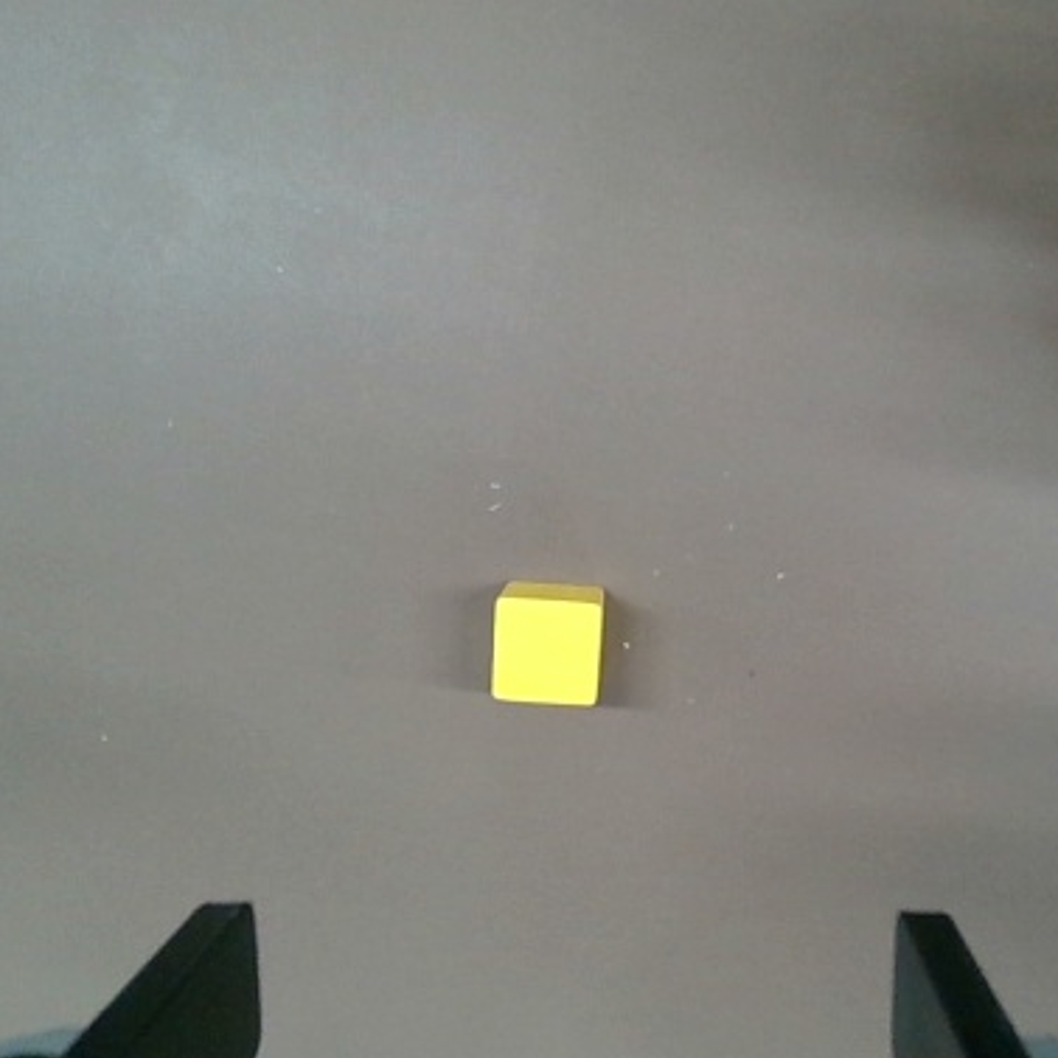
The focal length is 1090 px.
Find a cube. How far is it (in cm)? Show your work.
Location: (548, 624)
Endpoints: (496, 641), (603, 646)
Size in the image = √((603 - 496)² + (646 - 641)²) = 107 px
True size ≈ 5.0 cm
Depth = focal length · true size / size in the image = 1090 · 5.0 / 107 = 50.9 cm
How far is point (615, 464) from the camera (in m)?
0.55
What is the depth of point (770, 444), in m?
0.54
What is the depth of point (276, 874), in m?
0.57
